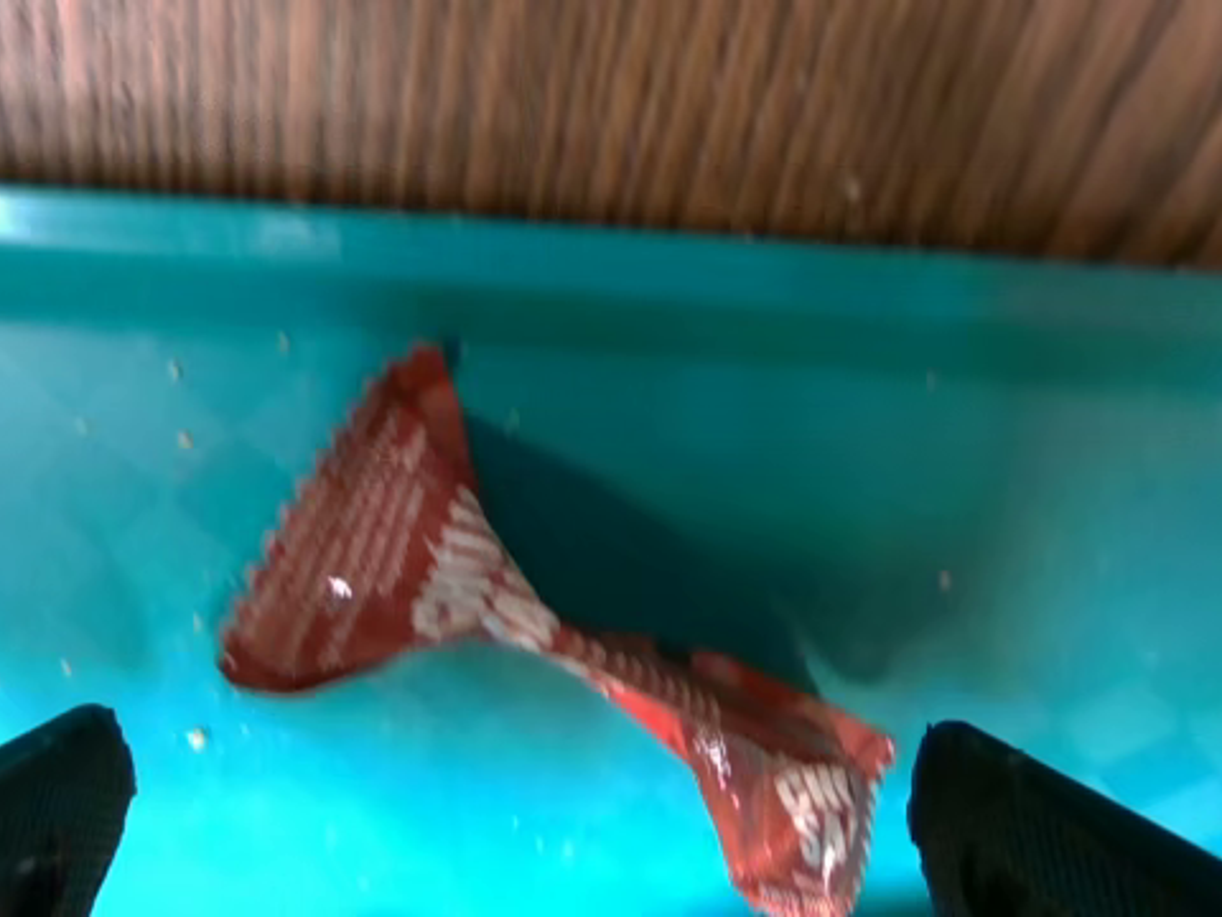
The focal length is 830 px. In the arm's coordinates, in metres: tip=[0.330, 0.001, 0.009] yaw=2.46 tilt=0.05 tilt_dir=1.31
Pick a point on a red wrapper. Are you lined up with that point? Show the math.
Red wrapper: at (385, 576)
Where the gripper would land: (512, 669)
Error right in the image: about -0.012 m
Error up in the image: about 0.026 m
Image right, in the arm's axes = (cos(yaw), sin(yaw)) = (cos(2.46), sin(2.46)) = (-0.777, 0.630)
Image up, in the arm's axes = (-sin(yaw), cos(yaw)) = (-0.630, -0.777)
Move = error right * image right + error up * image up = -0.012 * (-0.777, 0.630) + 0.026 * (-0.630, -0.777) = (-0.007, -0.028) m
Target = tip + move = (0.330, 0.001) + (-0.007, -0.028) = (0.323, -0.027) m
Length of the move = sqrt((-0.007)^2 + (-0.028)^2) = 0.029 m
Lined up (within 0.02 m)? 0.029 >= 0.02, so no
